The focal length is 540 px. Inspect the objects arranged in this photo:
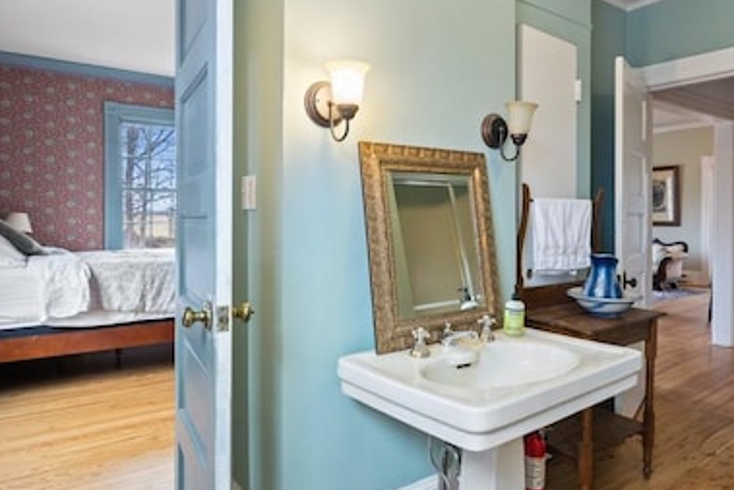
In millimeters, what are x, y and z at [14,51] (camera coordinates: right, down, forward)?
(-3066, -1735, 5242)

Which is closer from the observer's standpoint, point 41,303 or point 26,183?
point 41,303

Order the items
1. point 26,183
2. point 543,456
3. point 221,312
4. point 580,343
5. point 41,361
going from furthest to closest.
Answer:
point 26,183
point 41,361
point 543,456
point 580,343
point 221,312

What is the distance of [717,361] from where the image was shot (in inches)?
159

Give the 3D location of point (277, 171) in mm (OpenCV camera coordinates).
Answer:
(-254, -224, 1673)

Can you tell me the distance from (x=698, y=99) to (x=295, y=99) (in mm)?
3431

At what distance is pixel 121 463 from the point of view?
2839 millimetres

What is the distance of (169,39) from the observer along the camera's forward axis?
4.65 meters

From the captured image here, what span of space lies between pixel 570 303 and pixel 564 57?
118 centimetres

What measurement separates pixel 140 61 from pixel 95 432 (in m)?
3.57

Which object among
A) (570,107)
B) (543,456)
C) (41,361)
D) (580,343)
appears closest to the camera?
(580,343)

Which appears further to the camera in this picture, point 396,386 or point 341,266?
point 341,266

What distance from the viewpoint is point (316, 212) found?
5.59 ft

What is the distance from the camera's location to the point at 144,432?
3209 mm

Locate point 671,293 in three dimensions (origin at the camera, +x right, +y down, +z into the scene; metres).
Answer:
(4.40, 0.70, 7.37)

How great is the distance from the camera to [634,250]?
2842mm

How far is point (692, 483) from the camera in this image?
226 cm

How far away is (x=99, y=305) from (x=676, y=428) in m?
3.87

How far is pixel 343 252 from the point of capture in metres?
1.76

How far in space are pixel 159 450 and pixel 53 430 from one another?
28.2 inches

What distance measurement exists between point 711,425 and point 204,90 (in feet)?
10.1

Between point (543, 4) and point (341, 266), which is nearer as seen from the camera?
point (341, 266)

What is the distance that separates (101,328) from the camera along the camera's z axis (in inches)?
162
